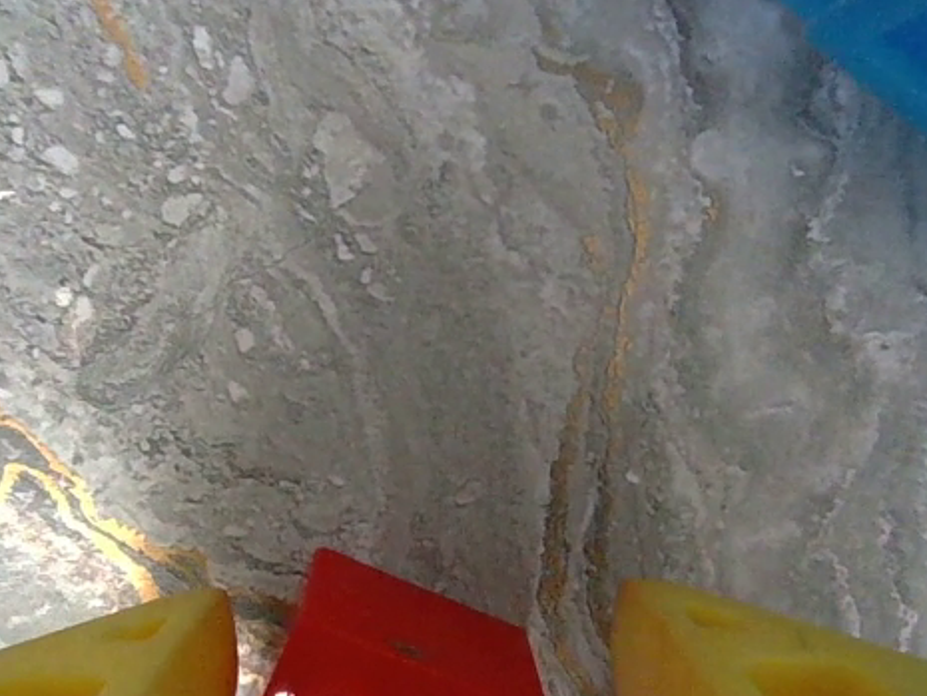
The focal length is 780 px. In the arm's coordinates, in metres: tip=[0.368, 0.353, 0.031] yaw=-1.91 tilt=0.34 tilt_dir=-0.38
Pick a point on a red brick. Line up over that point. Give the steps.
Red brick: at (383, 695)
Spot straight below the gripper: (426, 622)
Gap right in the image ≈ -0.005 m
Gap up in the image ≈ -0.004 m
Image right, in the arm's axes = (cos(yaw), sin(yaw)) = (cos(-1.91), sin(-1.91)) = (-0.333, -0.943)
Image up, in the arm's axes = (-sin(yaw), cos(yaw)) = (0.943, -0.333)
Move = gap right * image right + gap up * image up = -0.005 * (-0.333, -0.943) + (-0.004) * (0.943, -0.333) = (-0.002, 0.006) m
New position = tip + move = (0.368, 0.353) + (-0.002, 0.006) = (0.366, 0.359) m
Length of the move = sqrt((-0.002)^2 + 0.006^2) = 0.006 m
Lined up before the move (within 0.02 m)? 0.006 < 0.02, so yes
